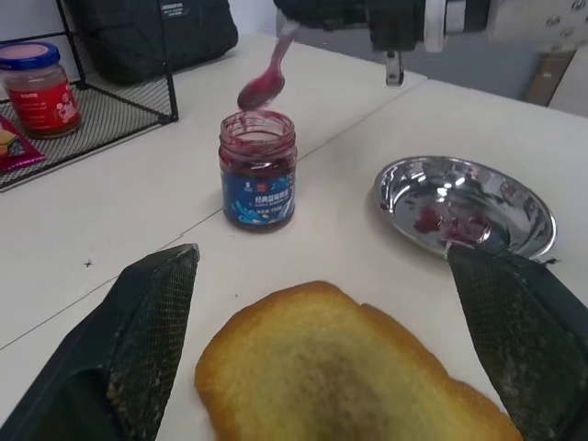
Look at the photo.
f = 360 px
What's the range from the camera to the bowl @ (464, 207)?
31.4 centimetres or so.
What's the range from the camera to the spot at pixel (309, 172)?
35.7 centimetres or so.
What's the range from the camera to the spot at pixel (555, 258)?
27.8 centimetres or so.
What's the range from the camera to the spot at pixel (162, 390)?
7.4 centimetres or so.
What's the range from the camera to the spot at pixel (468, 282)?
8.9 centimetres or so.
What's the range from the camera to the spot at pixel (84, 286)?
23.8 centimetres or so.
